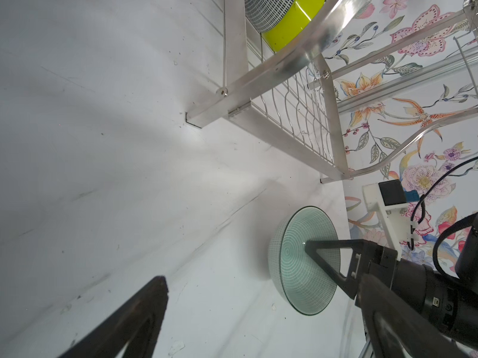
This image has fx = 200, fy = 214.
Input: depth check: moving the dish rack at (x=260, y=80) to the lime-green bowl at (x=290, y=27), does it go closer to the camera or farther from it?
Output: farther
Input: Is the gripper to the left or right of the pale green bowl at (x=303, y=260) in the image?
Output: left
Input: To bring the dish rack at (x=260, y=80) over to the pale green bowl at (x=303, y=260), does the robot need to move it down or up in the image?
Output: down
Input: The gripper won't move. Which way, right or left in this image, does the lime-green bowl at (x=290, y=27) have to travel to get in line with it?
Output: left
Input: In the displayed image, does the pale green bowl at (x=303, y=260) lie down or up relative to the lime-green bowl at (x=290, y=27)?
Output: down
